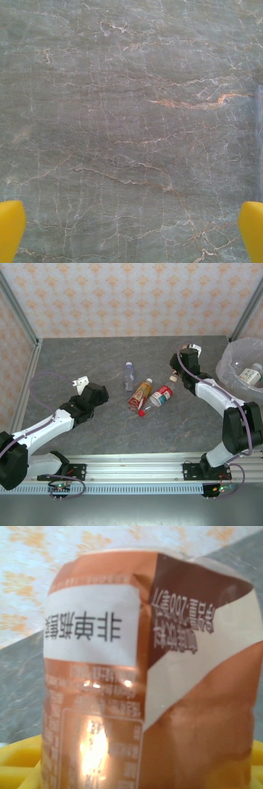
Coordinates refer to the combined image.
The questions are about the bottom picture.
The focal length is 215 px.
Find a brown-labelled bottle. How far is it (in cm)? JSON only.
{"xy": [148, 662], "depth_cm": 5.0}
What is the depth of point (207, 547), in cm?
38.0
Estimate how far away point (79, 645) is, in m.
0.052
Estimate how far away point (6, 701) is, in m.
0.369
